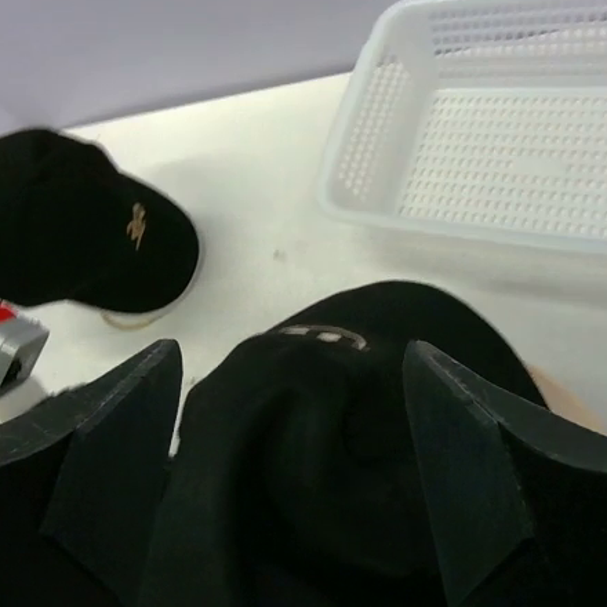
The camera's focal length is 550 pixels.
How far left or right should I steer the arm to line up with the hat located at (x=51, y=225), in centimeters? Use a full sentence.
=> The arm's lateral step to align the jaws with the hat located at (x=51, y=225) is 21.4 centimeters left.
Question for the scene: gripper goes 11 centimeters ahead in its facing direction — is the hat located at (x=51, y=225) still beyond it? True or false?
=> true
